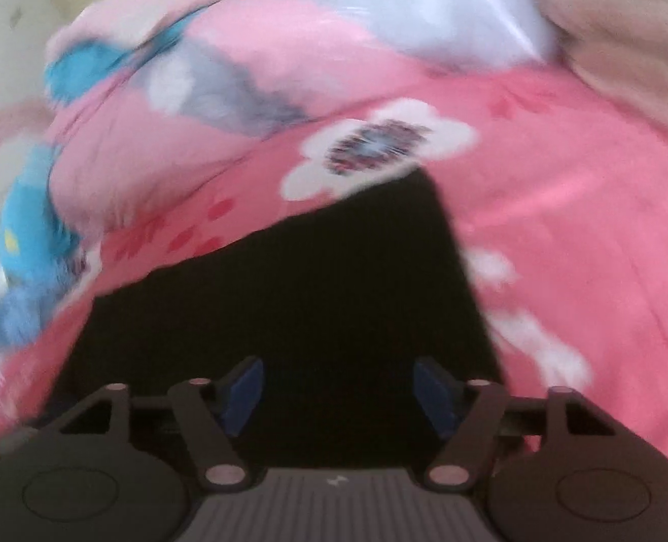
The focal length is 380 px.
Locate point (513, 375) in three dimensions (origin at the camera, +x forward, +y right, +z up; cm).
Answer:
(18.4, 9.8, -5.7)

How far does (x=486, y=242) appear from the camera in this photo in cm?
26.1

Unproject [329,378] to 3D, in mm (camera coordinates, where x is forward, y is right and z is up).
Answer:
(228, -3, -66)

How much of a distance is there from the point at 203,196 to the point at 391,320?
1.490ft

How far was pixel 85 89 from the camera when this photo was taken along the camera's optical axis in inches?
25.44

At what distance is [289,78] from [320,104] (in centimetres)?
7.1

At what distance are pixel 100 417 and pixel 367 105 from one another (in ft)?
1.919

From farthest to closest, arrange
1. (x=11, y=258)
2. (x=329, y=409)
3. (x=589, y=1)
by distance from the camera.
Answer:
(x=11, y=258)
(x=589, y=1)
(x=329, y=409)

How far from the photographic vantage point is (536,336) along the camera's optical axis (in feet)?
0.636

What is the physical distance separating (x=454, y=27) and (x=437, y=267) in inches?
15.79

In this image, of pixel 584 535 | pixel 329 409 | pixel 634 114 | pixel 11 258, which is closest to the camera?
pixel 584 535

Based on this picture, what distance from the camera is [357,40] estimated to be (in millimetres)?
458

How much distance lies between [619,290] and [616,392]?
0.235 ft

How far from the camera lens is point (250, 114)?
592 mm

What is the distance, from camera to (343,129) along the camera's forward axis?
1.782ft

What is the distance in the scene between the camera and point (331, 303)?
0.907 ft

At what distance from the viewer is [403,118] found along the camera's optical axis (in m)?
0.498

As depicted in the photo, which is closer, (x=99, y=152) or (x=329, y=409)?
(x=329, y=409)

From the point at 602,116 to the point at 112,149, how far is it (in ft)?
2.390

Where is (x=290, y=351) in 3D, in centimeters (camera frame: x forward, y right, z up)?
(26.0, -3.1, -5.6)

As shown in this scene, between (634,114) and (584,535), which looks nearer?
(584,535)

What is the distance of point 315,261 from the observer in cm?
32.7

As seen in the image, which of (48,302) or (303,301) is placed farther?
(48,302)
